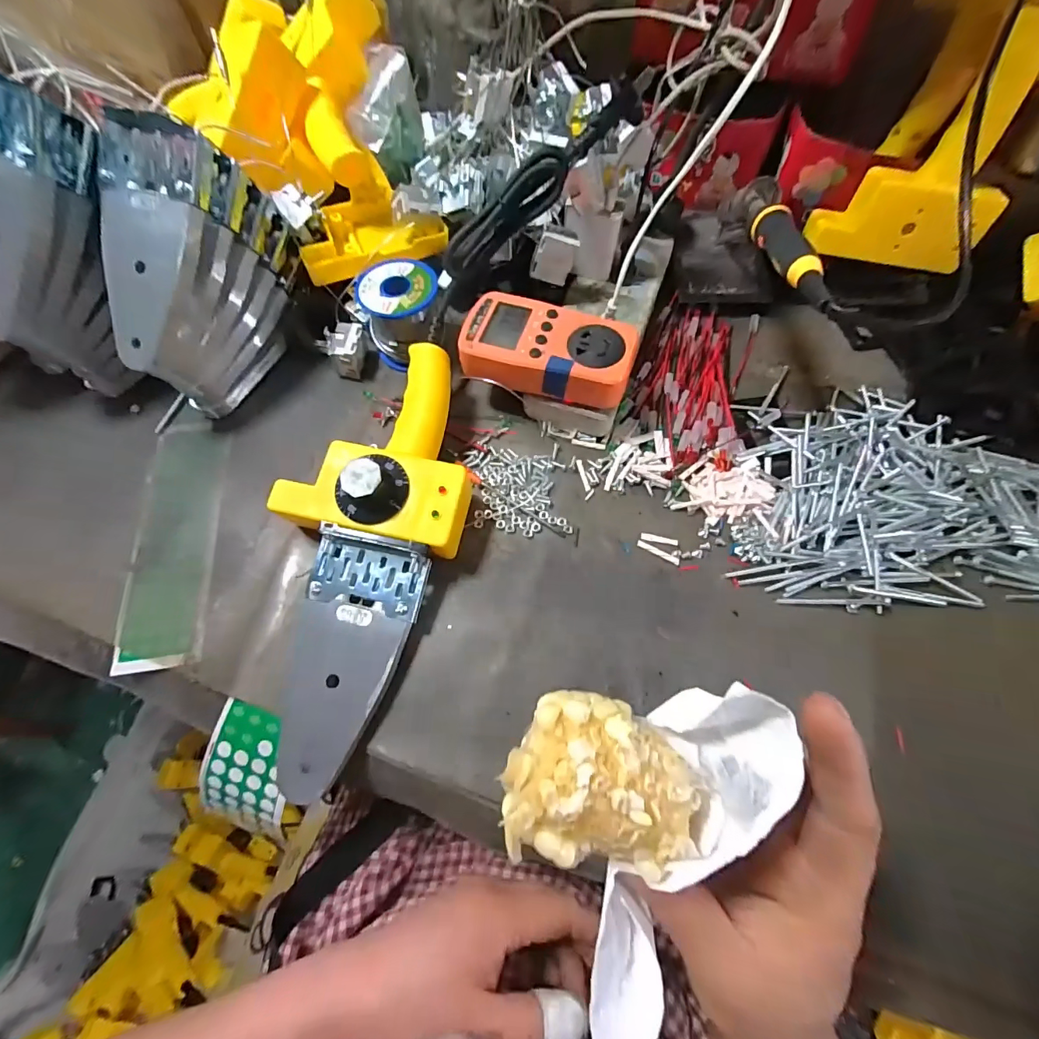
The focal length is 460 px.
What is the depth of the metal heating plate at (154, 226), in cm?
32.2
